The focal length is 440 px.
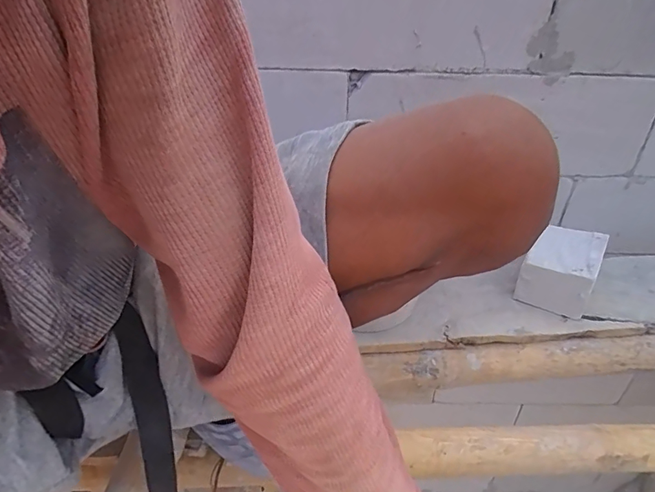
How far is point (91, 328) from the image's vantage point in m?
0.269

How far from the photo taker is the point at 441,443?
542 millimetres

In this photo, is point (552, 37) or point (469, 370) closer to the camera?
point (469, 370)

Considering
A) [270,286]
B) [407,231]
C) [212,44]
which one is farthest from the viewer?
[407,231]

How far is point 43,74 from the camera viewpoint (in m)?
0.165

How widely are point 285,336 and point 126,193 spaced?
10.2cm

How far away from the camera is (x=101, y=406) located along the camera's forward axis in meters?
0.311

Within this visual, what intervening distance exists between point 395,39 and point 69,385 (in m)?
0.737

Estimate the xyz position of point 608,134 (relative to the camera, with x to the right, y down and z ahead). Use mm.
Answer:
(546, -215, 823)

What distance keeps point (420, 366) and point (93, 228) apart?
1.614 ft

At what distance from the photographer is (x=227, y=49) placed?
0.183 m

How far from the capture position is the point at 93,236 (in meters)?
0.242

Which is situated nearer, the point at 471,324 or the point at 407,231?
the point at 407,231

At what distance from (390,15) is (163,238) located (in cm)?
72.3

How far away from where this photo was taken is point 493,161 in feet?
0.758

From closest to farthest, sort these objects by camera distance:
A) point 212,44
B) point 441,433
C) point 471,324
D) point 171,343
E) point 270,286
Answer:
point 212,44, point 270,286, point 171,343, point 441,433, point 471,324

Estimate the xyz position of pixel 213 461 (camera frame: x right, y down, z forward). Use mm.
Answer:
(-139, 264, 538)

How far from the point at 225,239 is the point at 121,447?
430 mm

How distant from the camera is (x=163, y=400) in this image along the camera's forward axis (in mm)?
351

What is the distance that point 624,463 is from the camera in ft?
1.740

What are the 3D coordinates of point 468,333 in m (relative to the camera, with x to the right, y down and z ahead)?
(0.204, 0.127, 0.614)

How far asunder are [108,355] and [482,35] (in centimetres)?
74.9
